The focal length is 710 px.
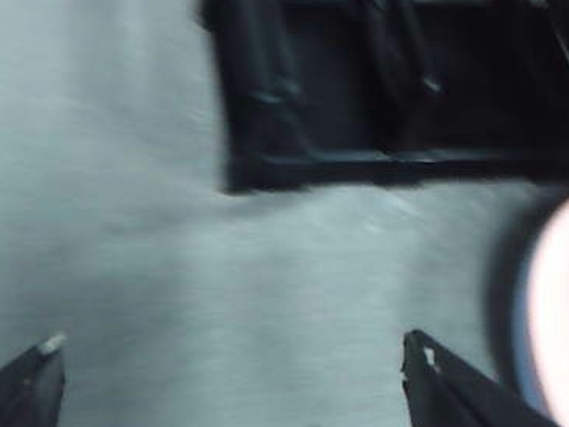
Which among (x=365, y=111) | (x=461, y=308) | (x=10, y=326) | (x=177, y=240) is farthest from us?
(x=365, y=111)

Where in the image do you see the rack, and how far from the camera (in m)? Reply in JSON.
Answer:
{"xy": [380, 83], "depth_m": 0.374}

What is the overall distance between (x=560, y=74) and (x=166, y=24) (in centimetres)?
21.5

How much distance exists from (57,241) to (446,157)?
193mm

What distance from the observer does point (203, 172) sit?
34.7cm

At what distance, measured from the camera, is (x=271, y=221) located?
13.54 inches

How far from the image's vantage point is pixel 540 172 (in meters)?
0.39

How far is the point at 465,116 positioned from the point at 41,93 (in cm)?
22.5

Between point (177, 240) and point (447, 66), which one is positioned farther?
point (447, 66)

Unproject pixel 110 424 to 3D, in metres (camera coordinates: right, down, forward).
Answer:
(-0.070, 0.084, 0.284)

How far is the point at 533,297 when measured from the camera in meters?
0.33

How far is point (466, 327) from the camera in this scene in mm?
344

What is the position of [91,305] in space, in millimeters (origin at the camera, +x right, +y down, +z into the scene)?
(-83, 40, 303)

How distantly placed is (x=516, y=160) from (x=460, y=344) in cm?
10.3

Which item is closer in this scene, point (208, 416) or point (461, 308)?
point (208, 416)

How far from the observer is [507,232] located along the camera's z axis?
1.234 ft

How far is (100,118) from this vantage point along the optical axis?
1.140 ft

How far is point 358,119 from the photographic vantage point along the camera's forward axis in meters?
0.38
